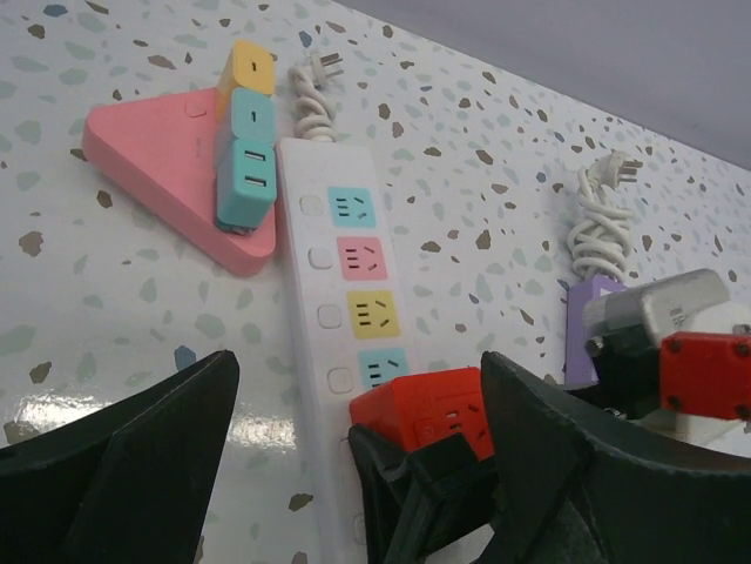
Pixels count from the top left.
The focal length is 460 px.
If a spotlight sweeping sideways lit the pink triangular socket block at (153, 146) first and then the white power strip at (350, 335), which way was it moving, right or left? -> Right.
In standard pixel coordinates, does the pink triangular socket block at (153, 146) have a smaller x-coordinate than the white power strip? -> Yes.
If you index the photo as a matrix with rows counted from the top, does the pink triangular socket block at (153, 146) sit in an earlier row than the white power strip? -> Yes.
